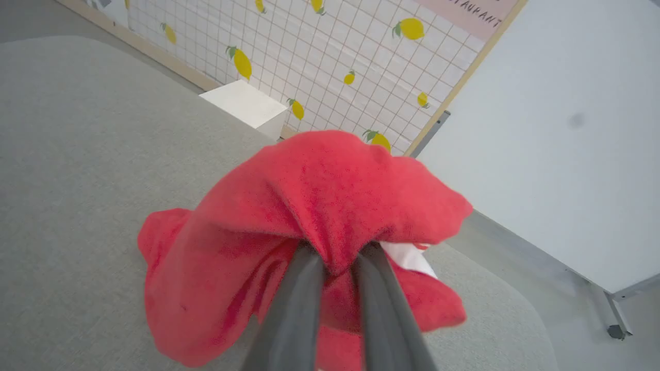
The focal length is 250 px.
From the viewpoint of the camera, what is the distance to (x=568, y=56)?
707mm

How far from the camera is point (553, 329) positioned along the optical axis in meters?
0.98

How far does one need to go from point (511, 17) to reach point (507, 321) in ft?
2.15

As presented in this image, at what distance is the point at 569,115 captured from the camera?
0.78 metres

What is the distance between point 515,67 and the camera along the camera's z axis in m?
0.77

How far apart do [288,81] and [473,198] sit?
0.87 metres

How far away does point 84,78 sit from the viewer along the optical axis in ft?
1.24

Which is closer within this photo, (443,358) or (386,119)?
(443,358)

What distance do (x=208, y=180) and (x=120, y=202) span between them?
9.5 cm

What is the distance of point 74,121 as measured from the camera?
0.32 meters

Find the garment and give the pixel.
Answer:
[310,226]

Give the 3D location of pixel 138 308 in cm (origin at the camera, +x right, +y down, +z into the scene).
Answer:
(-16.8, 11.0, 21.8)

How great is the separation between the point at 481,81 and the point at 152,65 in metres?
1.27

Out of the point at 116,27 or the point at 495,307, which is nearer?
the point at 495,307

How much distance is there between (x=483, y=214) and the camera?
1.14 metres

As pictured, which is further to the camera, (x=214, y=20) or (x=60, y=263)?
(x=214, y=20)

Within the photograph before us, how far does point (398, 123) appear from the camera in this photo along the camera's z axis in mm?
818

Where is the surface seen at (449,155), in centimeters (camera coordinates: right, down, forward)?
(47.9, -11.5, 100.8)
